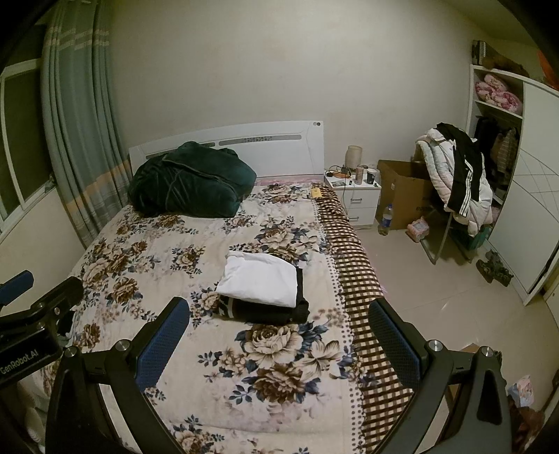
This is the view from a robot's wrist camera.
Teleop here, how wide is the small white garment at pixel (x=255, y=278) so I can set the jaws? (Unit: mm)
about 267 mm
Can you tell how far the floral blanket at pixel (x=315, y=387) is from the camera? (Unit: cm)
about 56.5 cm
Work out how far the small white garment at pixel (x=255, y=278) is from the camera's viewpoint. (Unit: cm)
about 75.2 cm
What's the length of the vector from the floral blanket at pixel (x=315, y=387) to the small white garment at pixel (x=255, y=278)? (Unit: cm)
about 43.7 cm
